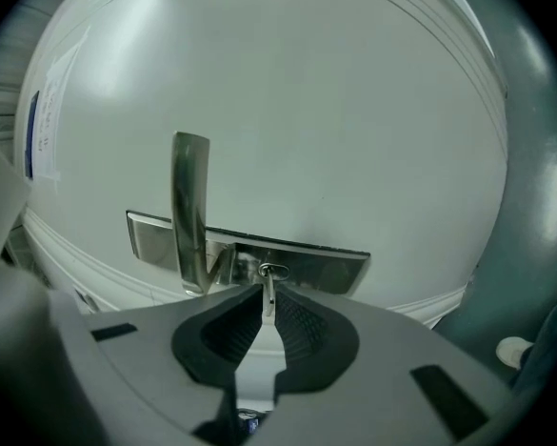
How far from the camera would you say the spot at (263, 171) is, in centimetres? 13.2
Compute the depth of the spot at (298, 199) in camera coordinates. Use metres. 0.146
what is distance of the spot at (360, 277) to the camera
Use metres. 0.196
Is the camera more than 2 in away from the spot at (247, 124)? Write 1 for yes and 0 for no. 1
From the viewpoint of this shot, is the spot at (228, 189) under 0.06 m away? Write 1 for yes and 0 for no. 0
